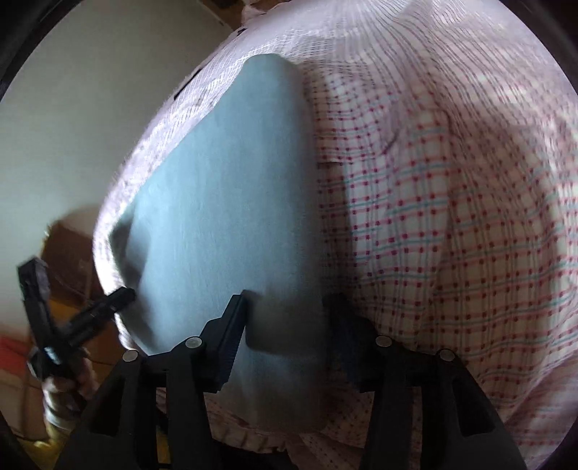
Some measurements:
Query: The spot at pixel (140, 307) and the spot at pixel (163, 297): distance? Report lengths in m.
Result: 0.062m
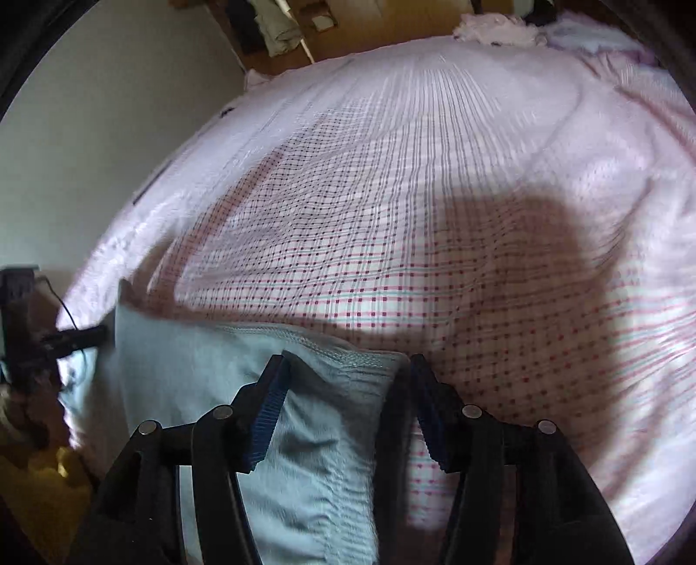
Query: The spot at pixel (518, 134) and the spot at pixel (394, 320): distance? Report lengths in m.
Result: 0.206m
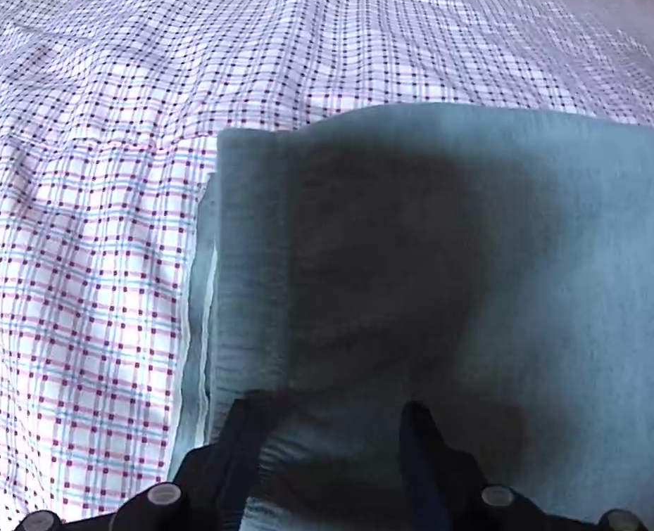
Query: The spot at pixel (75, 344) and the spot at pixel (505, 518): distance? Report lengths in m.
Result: 0.134m
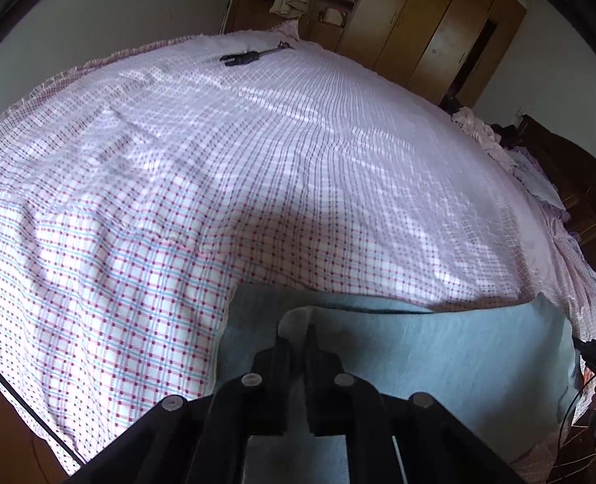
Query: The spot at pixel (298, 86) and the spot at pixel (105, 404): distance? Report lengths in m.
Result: 0.489m
